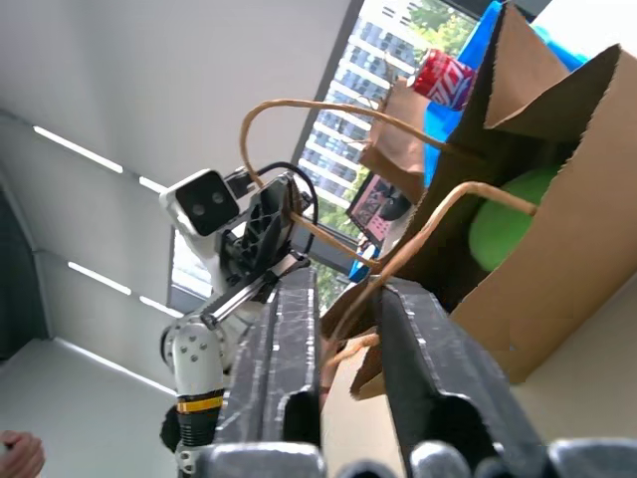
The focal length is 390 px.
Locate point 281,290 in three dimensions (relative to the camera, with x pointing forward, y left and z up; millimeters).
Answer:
(83, 7, -11)

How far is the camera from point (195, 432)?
32.7 cm

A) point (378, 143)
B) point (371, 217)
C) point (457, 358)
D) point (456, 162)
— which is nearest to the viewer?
point (457, 358)

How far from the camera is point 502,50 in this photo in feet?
0.570

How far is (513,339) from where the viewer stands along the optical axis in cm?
20.6

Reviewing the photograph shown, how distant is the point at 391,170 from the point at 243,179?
339 millimetres

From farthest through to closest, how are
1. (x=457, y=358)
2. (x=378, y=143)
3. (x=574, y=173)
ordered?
(x=378, y=143)
(x=574, y=173)
(x=457, y=358)

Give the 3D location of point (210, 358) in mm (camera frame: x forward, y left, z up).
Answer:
(332, 87, -101)

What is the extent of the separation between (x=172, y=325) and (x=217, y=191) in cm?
14.5

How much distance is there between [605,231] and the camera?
17.2 cm

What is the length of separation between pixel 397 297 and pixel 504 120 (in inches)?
5.26

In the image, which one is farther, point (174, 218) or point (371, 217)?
point (371, 217)

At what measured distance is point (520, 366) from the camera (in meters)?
0.230

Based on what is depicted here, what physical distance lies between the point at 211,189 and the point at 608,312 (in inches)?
10.50

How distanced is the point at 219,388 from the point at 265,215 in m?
0.165

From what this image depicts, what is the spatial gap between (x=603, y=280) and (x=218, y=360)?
28.0 centimetres

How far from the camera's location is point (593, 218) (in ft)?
0.545

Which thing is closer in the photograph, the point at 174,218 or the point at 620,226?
the point at 620,226

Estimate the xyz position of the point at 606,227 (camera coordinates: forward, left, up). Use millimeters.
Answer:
(171, -129, 5)

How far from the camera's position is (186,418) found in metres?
0.328

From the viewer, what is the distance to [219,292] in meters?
0.325

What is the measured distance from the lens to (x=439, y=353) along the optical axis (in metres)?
0.065

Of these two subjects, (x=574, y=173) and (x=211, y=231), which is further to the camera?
(x=211, y=231)
